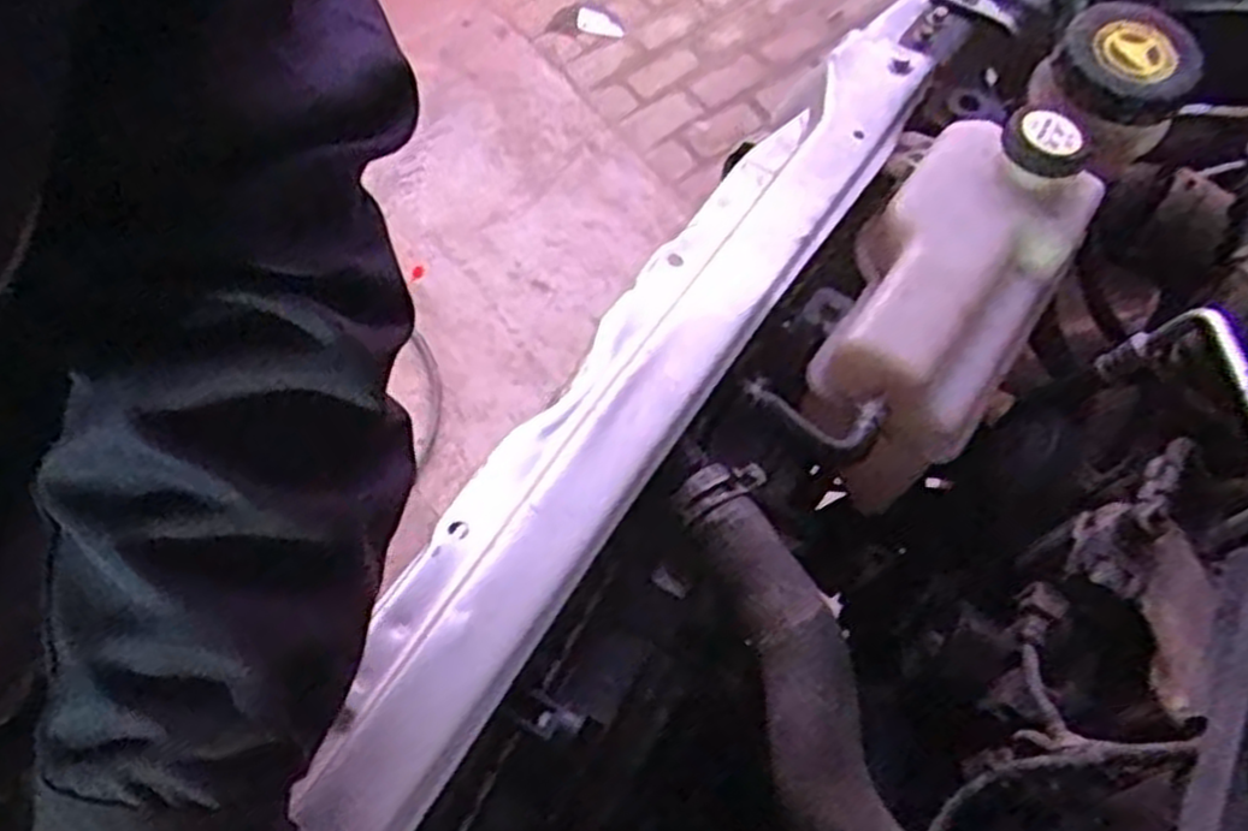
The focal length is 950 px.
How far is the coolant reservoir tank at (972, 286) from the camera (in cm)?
57.4
